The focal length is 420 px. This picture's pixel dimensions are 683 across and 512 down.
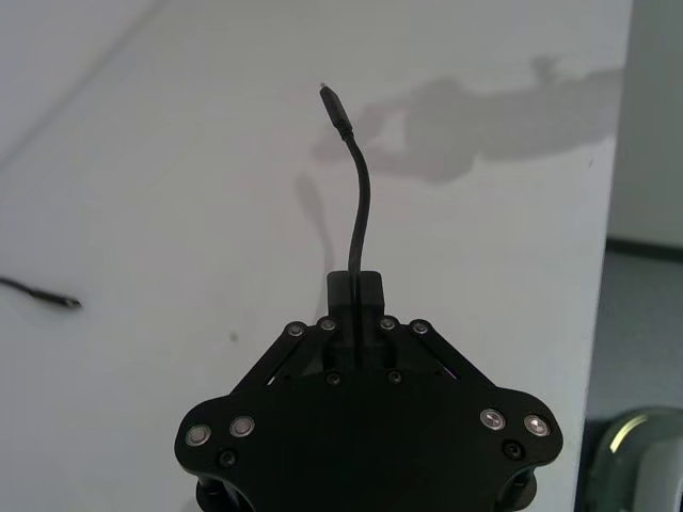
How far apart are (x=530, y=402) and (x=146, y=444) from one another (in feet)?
0.67

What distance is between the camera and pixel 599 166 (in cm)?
25.8

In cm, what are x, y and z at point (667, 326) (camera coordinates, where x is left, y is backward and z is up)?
(-84.2, -107.0, -17.8)

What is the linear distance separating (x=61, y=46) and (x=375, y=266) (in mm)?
468

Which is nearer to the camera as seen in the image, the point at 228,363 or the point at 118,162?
the point at 228,363

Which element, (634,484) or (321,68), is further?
(634,484)

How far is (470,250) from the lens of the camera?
24.4 centimetres

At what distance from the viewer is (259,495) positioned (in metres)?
0.09

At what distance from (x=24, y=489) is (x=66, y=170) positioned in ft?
0.88

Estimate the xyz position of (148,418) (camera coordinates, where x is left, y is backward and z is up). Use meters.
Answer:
(0.106, -0.231, -0.089)

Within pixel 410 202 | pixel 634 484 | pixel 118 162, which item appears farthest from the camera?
pixel 634 484

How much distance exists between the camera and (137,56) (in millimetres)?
471

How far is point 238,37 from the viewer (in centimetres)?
45.5

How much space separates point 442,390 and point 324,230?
0.577 feet

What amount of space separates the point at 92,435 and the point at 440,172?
263mm

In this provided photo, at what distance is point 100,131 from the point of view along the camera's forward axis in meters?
0.40

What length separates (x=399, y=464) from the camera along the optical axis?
3.58 inches

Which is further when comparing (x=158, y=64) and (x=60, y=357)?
(x=158, y=64)

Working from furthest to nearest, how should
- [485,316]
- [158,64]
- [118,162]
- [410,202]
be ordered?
[158,64]
[118,162]
[410,202]
[485,316]

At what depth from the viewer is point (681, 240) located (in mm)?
1061

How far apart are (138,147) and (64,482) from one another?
26.8 centimetres

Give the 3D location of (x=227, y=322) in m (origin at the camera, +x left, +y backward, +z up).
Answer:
(0.068, -0.252, -0.039)

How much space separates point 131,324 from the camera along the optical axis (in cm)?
26.8
